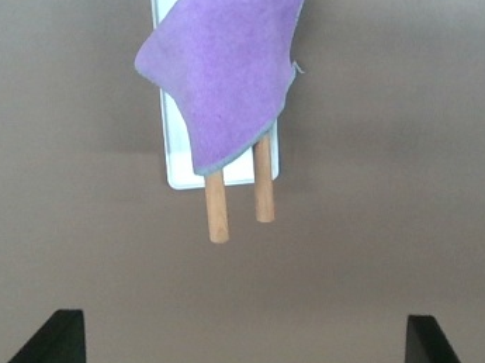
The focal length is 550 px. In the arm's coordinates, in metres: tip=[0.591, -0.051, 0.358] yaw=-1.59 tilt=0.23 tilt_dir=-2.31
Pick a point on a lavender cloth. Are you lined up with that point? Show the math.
Lavender cloth: at (215, 54)
Spot straight below the gripper: (210, 152)
Gap right in the image ≈ 0.007 m
Gap up in the image ≈ 0.068 m
Image right, in the arm's axes = (cos(yaw), sin(yaw)) = (cos(-1.59), sin(-1.59)) = (-0.019, -1.000)
Image up, in the arm's axes = (-sin(yaw), cos(yaw)) = (1.000, -0.019)
Move = gap right * image right + gap up * image up = 0.007 * (-0.019, -1.000) + 0.068 * (1.000, -0.019) = (0.068, -0.008) m
Goal = tip + move = (0.591, -0.051) + (0.068, -0.008) = (0.659, -0.059) m
Distance to move = sqrt(0.068^2 + (-0.008)^2) = 0.068 m
Lined up (within 0.02 m)? 0.068 >= 0.02, so no
